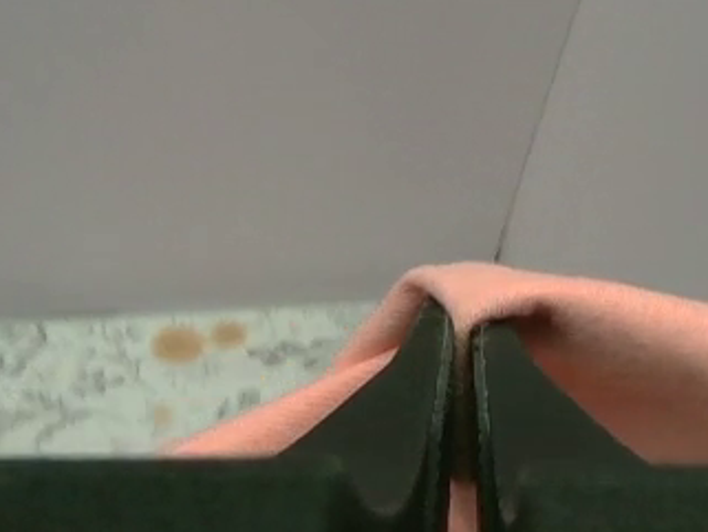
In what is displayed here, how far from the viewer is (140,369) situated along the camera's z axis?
70.8 centimetres

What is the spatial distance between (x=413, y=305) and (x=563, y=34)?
0.537 metres

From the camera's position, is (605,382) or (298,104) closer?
(605,382)

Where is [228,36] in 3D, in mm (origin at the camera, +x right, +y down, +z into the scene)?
(-84, -155, 592)

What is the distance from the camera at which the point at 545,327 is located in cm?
13.6

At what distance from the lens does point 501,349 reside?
11.2 cm

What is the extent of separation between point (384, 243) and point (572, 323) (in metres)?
0.629

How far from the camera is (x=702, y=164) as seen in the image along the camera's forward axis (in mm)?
482

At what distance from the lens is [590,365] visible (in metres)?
0.137

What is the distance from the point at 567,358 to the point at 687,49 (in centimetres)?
41.1

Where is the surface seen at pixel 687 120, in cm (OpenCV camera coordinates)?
(19.9, -8.6, 49.3)

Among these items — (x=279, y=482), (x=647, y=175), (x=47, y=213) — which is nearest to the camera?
(x=279, y=482)

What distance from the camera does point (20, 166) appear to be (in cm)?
64.3

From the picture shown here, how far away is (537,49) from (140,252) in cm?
35.2

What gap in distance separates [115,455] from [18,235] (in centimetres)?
18.1

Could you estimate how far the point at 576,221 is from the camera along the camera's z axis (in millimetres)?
644

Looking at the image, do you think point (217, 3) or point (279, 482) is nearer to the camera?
point (279, 482)

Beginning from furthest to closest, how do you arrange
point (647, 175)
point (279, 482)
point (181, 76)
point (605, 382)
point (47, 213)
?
point (47, 213) > point (181, 76) > point (647, 175) > point (605, 382) > point (279, 482)

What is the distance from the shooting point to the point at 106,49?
58.6cm

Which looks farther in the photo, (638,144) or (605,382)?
(638,144)

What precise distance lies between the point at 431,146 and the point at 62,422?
0.341 metres

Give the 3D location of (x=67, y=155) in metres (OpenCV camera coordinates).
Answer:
(-0.201, -0.079, 0.641)

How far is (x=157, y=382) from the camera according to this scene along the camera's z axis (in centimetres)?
70.0
